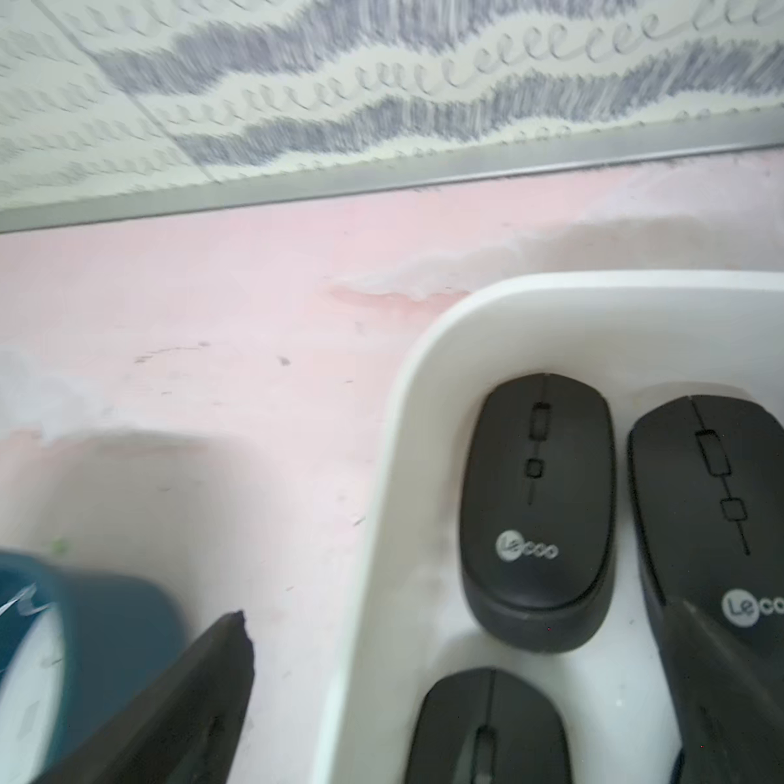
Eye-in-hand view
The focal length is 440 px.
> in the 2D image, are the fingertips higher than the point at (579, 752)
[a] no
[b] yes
[b]
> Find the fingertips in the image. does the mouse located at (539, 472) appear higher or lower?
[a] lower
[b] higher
[b]
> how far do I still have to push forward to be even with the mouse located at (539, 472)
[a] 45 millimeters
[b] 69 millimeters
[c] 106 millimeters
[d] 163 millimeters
[b]
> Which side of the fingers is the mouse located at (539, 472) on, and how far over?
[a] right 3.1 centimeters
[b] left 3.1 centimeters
[a]
